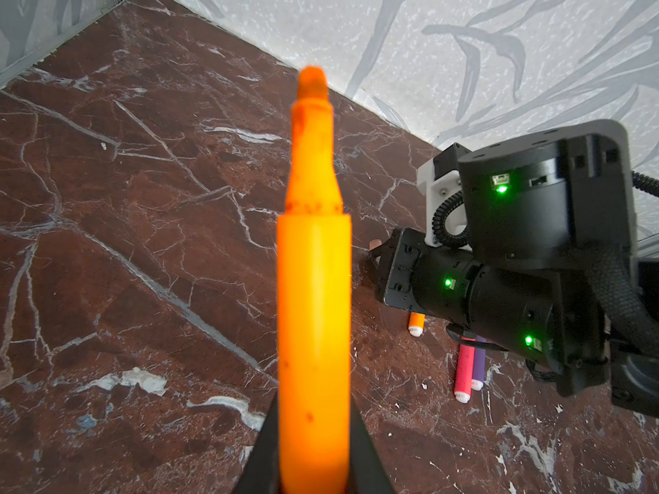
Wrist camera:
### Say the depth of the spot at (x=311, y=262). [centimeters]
The spot at (x=311, y=262) sits about 5.0 centimeters away.

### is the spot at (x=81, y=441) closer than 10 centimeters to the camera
no

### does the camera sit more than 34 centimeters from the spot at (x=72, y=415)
no

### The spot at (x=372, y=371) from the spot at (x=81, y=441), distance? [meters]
0.233 meters

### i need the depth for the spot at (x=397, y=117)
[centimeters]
54.9 centimeters, roughly.

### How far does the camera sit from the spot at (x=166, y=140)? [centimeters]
It's roughly 29.9 centimeters from the lens.

